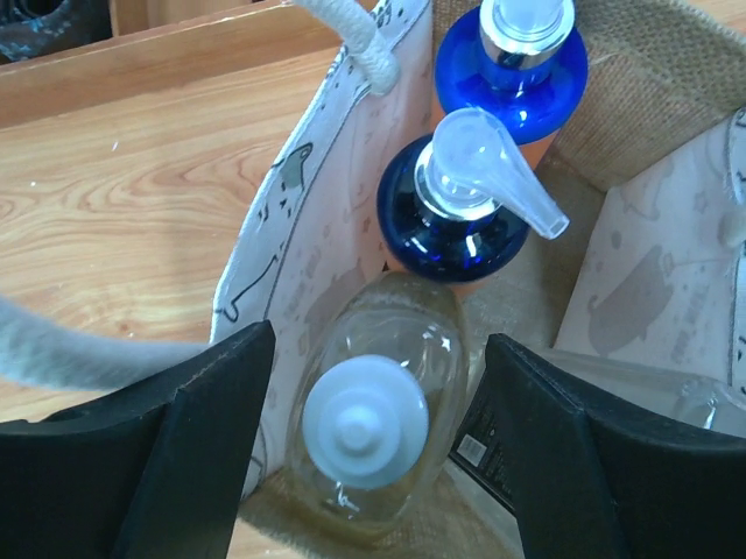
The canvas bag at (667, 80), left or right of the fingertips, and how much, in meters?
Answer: Roughly 0.103 m right.
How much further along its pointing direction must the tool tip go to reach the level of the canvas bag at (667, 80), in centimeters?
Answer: Roughly 8.2 cm.
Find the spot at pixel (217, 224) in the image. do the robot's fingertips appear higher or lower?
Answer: In the image, the robot's fingertips appear lower than the spot at pixel (217, 224).
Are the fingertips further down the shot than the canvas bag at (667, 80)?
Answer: Yes.
